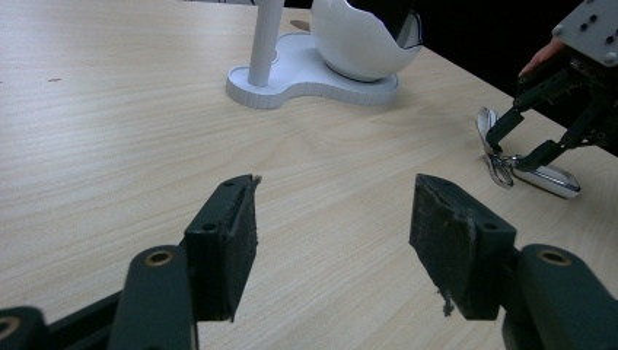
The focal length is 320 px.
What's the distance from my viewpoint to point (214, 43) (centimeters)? 38.4cm
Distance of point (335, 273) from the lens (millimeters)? 191mm
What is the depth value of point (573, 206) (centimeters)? 33.0cm
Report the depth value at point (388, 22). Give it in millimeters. 364mm
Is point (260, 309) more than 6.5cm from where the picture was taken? Yes
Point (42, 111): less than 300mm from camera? Yes
